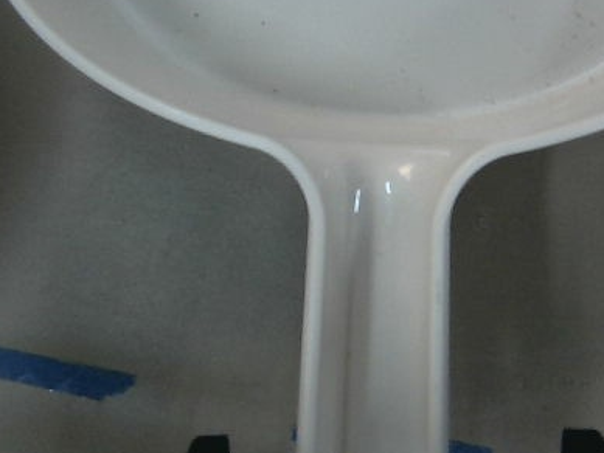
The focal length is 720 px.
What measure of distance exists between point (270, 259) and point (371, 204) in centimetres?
6.9

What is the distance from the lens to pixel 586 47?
201 millimetres

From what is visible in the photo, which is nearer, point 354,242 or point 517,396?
point 354,242

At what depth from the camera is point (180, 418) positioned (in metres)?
0.226

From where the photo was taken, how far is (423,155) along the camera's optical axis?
0.517 ft

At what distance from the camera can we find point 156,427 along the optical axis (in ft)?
0.746

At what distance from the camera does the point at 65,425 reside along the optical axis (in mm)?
231

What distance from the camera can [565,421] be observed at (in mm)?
210

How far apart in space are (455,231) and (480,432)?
2.35 inches

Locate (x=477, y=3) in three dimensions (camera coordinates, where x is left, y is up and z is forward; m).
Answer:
(-0.051, 0.065, 0.207)

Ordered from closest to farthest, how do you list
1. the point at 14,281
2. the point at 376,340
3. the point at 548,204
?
the point at 376,340, the point at 548,204, the point at 14,281

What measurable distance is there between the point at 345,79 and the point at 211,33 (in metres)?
0.043

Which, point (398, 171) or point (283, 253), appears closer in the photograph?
point (398, 171)

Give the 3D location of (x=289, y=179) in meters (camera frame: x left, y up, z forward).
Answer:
(0.004, 0.014, 0.218)

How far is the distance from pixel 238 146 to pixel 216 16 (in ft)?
0.131

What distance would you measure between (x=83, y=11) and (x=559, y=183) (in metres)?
0.145

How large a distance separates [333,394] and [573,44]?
4.87 inches

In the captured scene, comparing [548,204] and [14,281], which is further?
[14,281]

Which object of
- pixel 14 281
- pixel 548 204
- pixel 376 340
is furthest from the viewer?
pixel 14 281

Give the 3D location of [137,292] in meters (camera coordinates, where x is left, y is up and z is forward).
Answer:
(0.051, -0.020, 0.226)

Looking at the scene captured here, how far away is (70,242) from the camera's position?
9.00 inches

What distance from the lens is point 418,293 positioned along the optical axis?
0.496 ft

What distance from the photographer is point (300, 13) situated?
21.4 cm
